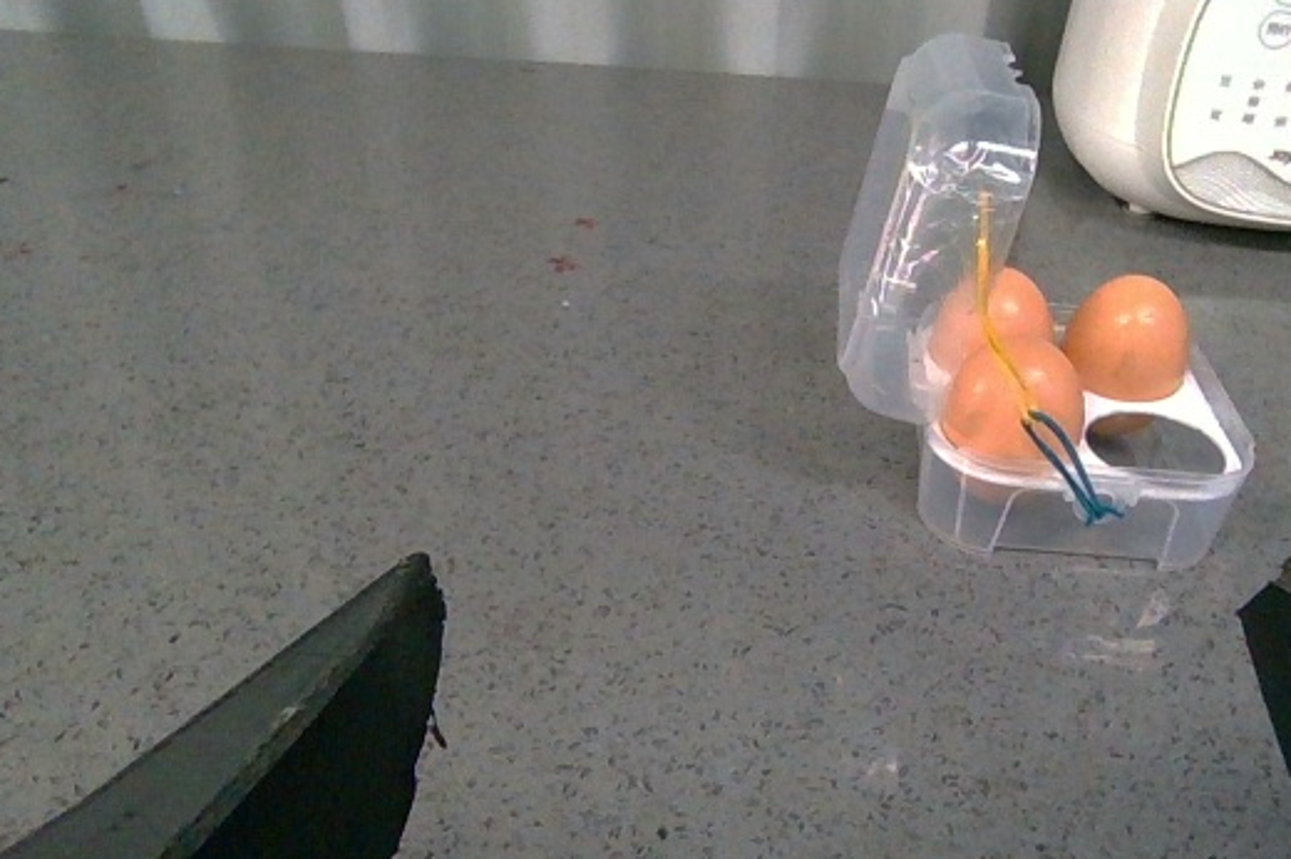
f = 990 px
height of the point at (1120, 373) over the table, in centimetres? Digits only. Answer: 4.3
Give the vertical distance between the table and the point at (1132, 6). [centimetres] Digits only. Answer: 11.2
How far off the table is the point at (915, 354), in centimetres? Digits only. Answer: 5.7
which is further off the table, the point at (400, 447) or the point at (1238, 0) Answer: point at (1238, 0)
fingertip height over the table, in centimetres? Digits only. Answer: 13.3
